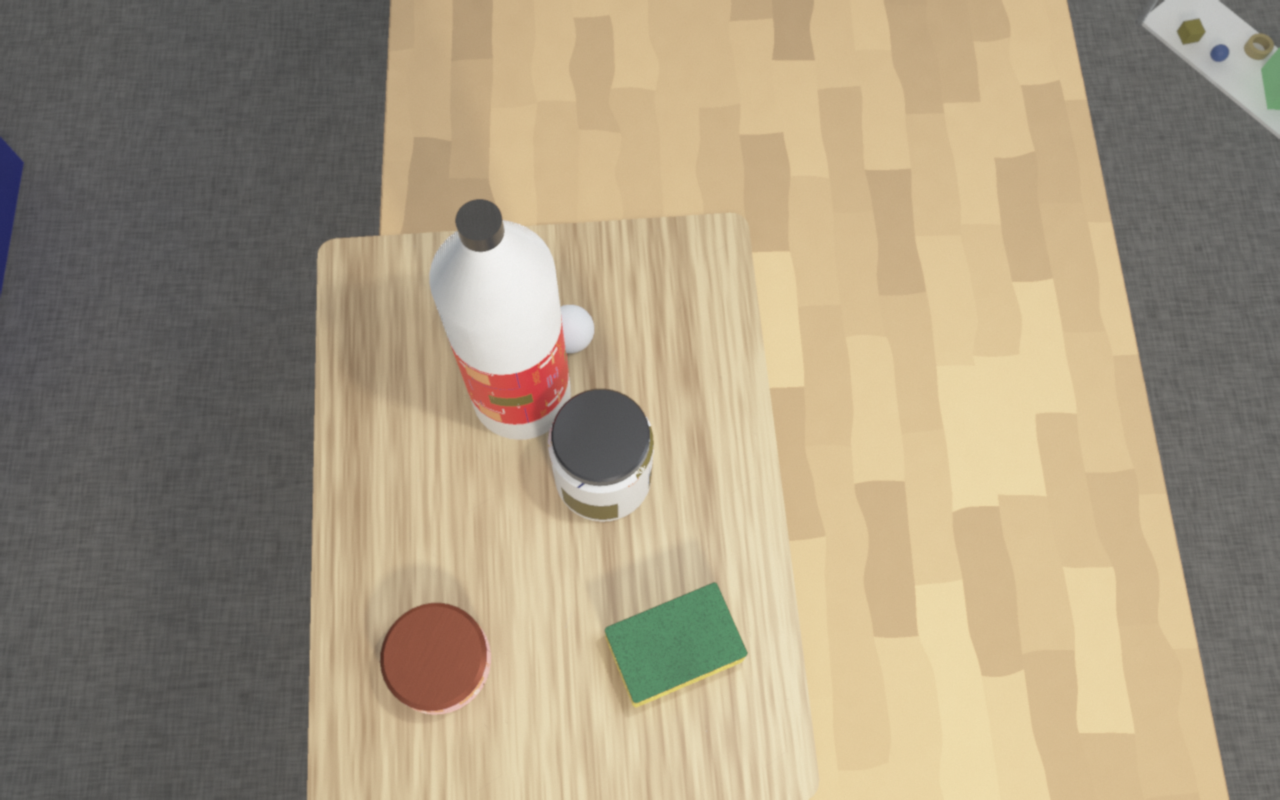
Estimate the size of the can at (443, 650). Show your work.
Actual span: about 8.4 cm
Edges: (396, 698), (474, 619)
Span in the image = sqrt((474 - 396)^2 + (698 - 619)^2) = 111 px
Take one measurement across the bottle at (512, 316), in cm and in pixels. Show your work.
Actual span: about 8.3 cm
Edges: (444, 327), (560, 310)
Span in the image = sqrt((560 - 444)^2 + (327 - 310)^2) = 117 px
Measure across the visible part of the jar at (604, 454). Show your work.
Actual span: about 7.8 cm
Edges: (550, 454), (652, 454)
Span in the image = 652 - 550 = 102 px
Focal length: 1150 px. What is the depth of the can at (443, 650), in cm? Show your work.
Depth = focal length * actual span / span in the image = 1150 * 8.4 / 111 = 87.0 cm
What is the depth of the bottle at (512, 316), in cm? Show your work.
Depth = focal length * actual span / span in the image = 1150 * 8.3 / 117 = 81.6 cm
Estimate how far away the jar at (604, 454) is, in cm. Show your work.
Depth = focal length * actual span / span in the image = 1150 * 7.8 / 102 = 87.9 cm
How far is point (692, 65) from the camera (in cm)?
114.5
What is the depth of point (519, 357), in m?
0.837
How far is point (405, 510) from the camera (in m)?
0.982
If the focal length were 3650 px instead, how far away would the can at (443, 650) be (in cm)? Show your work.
Depth = focal length * actual span / span in the image = 3650 * 8.4 / 111 = 276.2 cm
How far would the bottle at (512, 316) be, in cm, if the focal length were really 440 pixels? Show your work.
Depth = focal length * actual span / span in the image = 440 * 8.3 / 117 = 31.2 cm
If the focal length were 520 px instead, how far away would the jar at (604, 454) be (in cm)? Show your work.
Depth = focal length * actual span / span in the image = 520 * 7.8 / 102 = 39.8 cm
